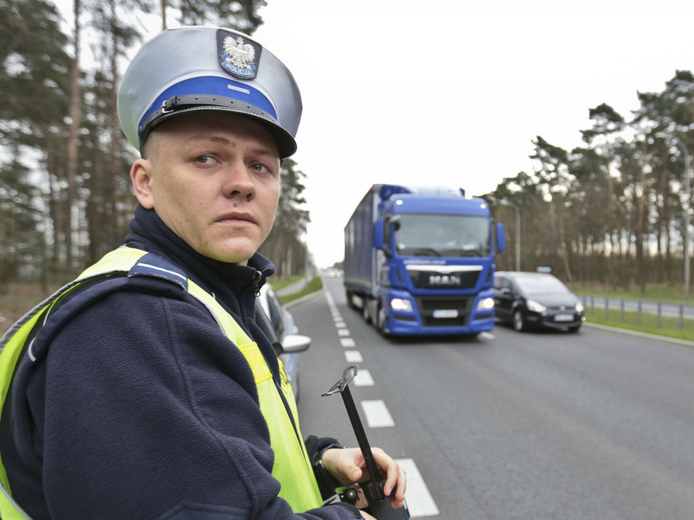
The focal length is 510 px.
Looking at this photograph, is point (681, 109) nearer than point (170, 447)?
No

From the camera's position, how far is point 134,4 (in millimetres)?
14968

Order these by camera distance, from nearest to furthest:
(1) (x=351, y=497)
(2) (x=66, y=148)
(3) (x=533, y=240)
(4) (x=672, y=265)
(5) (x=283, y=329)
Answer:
(1) (x=351, y=497)
(5) (x=283, y=329)
(2) (x=66, y=148)
(4) (x=672, y=265)
(3) (x=533, y=240)

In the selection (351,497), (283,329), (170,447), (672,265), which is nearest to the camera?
(170,447)

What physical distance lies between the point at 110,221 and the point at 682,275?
4067cm

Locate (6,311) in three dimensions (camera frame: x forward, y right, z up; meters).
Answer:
(16.85, -10.52, -1.60)

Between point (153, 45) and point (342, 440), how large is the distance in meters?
4.31

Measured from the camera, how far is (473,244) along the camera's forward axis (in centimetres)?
1147

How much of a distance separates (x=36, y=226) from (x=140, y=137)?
2192 centimetres

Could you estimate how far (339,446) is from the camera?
5.03 ft

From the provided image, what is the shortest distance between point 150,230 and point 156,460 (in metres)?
0.53

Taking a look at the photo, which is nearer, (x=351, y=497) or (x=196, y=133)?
(x=196, y=133)

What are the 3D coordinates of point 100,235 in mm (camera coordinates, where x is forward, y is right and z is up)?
(19344, -8866, 884)

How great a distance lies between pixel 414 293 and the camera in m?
11.0

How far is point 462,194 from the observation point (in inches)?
515

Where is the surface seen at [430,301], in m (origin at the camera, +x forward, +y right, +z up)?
(11.06, 1.86, -0.91)

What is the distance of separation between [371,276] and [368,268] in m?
0.60

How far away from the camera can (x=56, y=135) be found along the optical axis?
49.4ft

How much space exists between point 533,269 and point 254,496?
5324cm

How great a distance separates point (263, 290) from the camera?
17.4ft

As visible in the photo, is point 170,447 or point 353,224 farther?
point 353,224

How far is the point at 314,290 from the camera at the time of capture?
1639 inches

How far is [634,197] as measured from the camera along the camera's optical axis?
32.8 metres
